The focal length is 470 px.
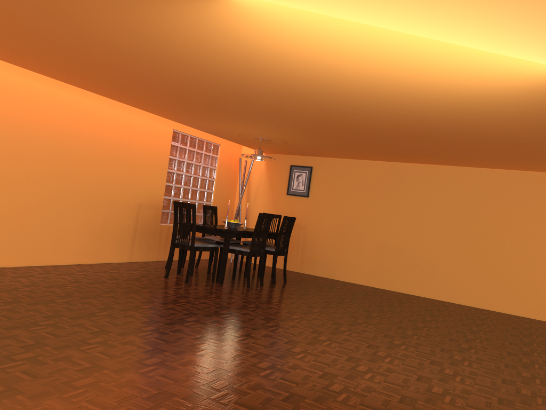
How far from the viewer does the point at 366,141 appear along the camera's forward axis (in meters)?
5.08

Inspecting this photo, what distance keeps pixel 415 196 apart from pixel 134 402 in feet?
16.6

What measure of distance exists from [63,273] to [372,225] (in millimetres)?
3927

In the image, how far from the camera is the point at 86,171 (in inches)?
197

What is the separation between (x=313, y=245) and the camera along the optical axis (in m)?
6.86

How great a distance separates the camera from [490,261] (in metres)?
5.75

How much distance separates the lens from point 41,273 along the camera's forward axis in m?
4.29

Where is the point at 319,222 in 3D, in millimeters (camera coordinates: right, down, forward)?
(668, 251, 6850)

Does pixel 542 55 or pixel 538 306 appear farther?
pixel 538 306

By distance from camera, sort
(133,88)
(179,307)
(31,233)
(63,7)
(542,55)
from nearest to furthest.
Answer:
1. (542,55)
2. (63,7)
3. (179,307)
4. (133,88)
5. (31,233)

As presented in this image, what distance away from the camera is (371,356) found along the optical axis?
9.91 ft

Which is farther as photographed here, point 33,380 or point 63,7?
point 63,7

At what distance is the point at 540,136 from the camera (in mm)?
3812

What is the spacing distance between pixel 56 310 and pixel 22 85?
7.52ft

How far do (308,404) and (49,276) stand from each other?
3.00 m

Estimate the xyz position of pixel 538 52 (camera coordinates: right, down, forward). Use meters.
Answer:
(1.22, -0.70, 2.17)

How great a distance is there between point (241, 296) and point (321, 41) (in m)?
2.71

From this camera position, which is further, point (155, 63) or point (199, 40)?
point (155, 63)

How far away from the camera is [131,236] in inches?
224

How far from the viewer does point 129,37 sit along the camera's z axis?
2.73 m

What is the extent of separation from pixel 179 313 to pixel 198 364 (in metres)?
1.07

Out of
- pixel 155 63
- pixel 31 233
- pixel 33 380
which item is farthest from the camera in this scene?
pixel 31 233

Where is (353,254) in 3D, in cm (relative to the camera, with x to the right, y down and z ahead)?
(112, 69, 657)
